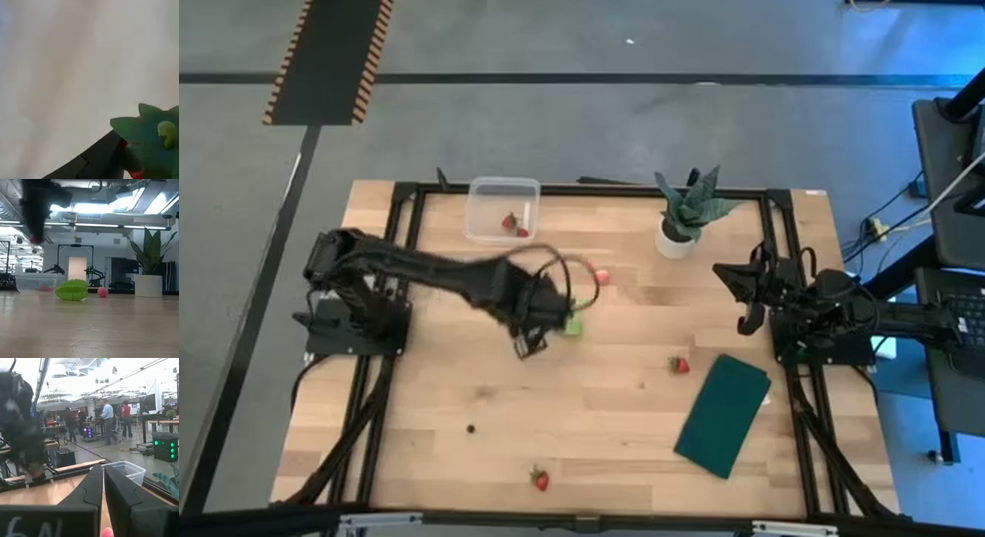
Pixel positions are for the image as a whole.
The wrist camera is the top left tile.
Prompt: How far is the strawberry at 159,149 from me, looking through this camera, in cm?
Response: Seen from the camera, the strawberry at 159,149 lies at a depth of 8.1 centimetres.

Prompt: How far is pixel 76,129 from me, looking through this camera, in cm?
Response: Seen from the camera, pixel 76,129 lies at a depth of 26.7 centimetres.

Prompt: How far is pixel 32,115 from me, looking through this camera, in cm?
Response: Seen from the camera, pixel 32,115 lies at a depth of 29.2 centimetres.

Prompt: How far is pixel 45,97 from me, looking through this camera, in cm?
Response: Seen from the camera, pixel 45,97 lies at a depth of 28.0 centimetres.

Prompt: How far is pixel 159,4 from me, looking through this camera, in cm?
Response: Seen from the camera, pixel 159,4 lies at a depth of 21.5 centimetres.

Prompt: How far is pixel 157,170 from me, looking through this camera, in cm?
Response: Seen from the camera, pixel 157,170 lies at a depth of 8.1 centimetres.

